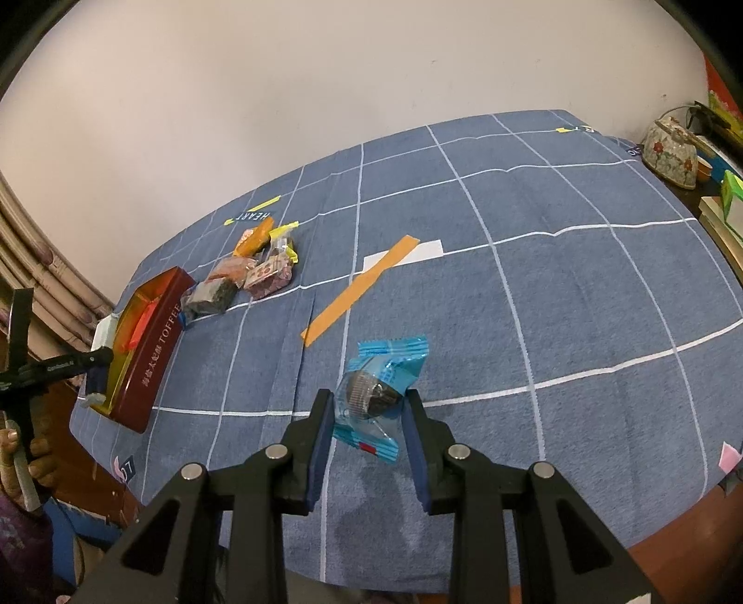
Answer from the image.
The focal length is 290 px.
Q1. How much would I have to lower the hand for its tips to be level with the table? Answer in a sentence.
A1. The fingertips are 4.9 centimeters off the table.

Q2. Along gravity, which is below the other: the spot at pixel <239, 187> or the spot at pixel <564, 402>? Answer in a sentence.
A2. Of the spot at pixel <239, 187> and the spot at pixel <564, 402>, the spot at pixel <564, 402> is lower.

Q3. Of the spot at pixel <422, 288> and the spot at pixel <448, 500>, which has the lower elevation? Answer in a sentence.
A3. The one that's lower is the spot at pixel <422, 288>.

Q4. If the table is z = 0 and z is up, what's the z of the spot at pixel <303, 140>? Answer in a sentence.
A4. Measured up from the table, the spot at pixel <303, 140> is at 5.3 centimeters.

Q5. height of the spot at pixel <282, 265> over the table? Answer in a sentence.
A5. Measured up from the table, the spot at pixel <282, 265> is at 1.8 centimeters.

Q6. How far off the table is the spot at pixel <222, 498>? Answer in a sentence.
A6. Measured up from the table, the spot at pixel <222, 498> is at 10.8 centimeters.

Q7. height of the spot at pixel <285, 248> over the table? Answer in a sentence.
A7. Measured up from the table, the spot at pixel <285, 248> is at 1.7 centimeters.

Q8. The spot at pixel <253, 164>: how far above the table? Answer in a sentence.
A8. Relative to the table, the height of the spot at pixel <253, 164> is 5.5 centimeters.

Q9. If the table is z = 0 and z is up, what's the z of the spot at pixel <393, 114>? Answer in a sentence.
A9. The spot at pixel <393, 114> is 4.1 centimeters above the table.

